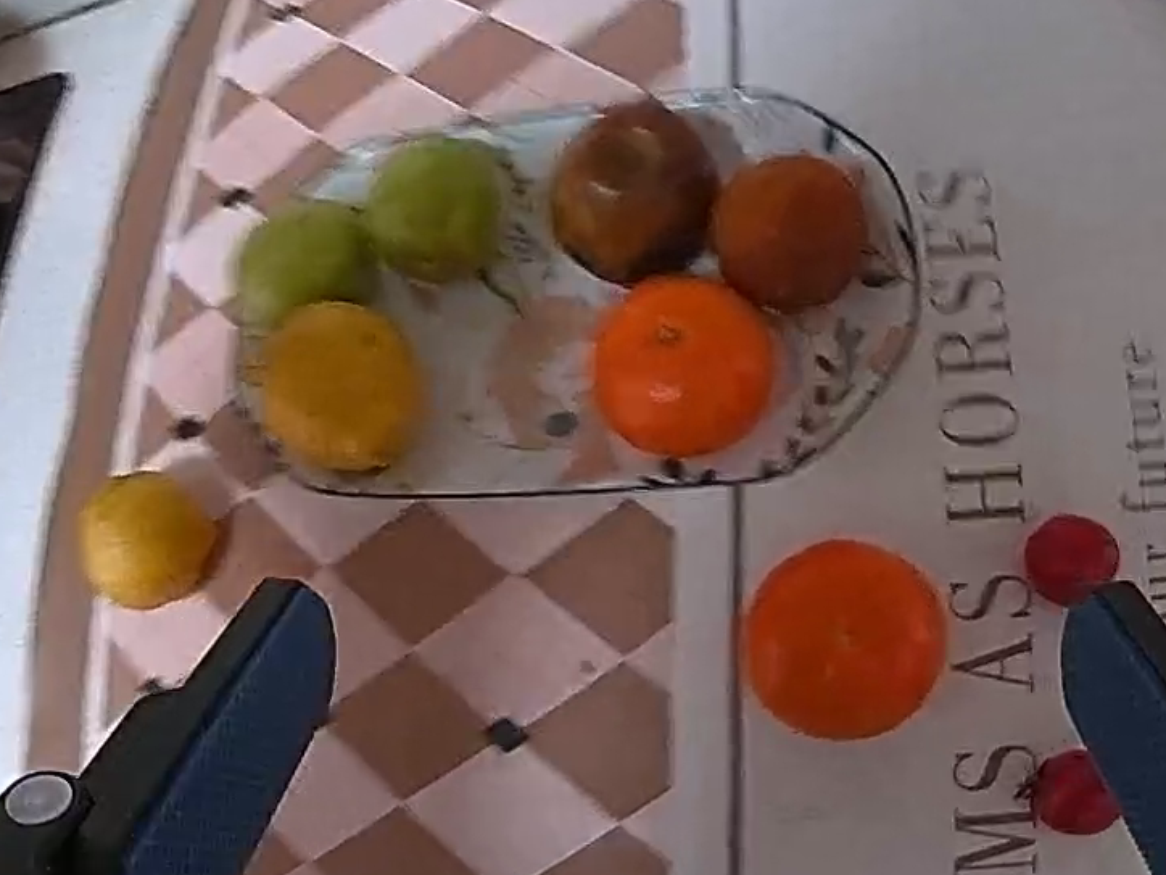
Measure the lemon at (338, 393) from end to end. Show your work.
True span ≈ 6.1 cm
Edge pixels: (338, 302), (338, 471)
Span in pixels = 471 − 302 = 169 px
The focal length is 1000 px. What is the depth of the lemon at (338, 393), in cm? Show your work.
Distance = focal length × true span ÷ span in pixels = 1000 × 6.1 ÷ 169 = 36.1 cm
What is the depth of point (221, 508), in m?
0.39
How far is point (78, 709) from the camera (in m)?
0.36
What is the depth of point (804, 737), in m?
0.32
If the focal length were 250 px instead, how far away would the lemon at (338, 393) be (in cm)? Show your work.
Distance = focal length × true span ÷ span in pixels = 250 × 6.1 ÷ 169 = 9.0 cm
